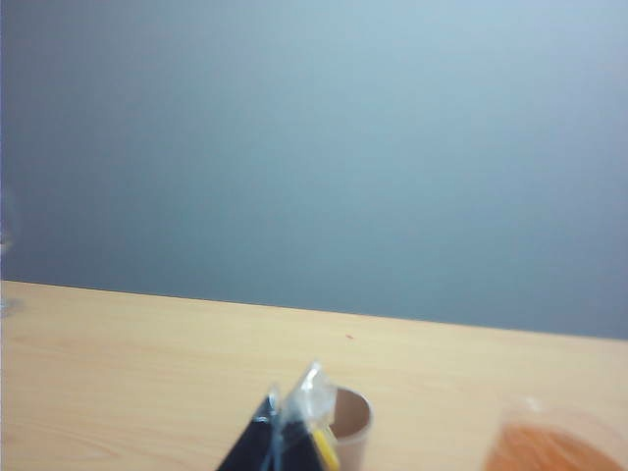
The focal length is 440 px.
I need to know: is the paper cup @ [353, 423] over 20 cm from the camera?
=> Yes
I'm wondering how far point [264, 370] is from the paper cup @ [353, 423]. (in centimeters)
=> Approximately 22.0 cm
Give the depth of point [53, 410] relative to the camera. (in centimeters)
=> Approximately 51.0 cm
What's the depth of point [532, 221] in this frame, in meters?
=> Approximately 0.709 m
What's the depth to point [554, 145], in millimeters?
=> Approximately 671 mm
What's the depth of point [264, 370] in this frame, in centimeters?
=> Approximately 61.0 cm
